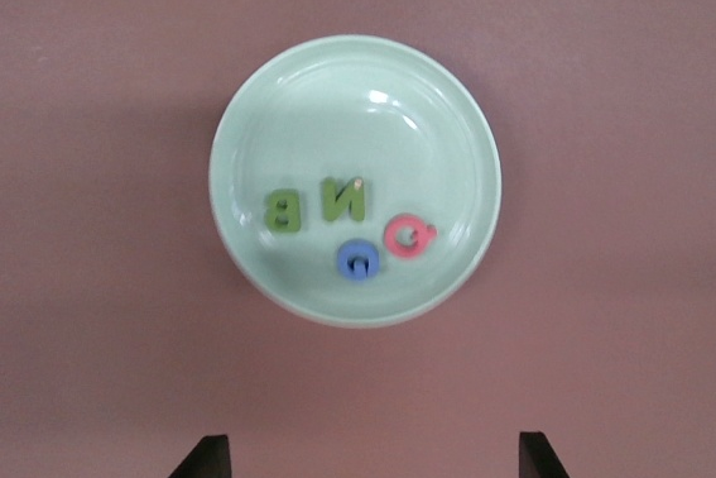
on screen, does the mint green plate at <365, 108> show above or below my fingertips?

above

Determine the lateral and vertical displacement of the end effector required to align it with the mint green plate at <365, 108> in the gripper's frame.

0.016 m left, 0.145 m up

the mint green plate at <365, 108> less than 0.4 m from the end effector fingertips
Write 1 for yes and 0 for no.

1

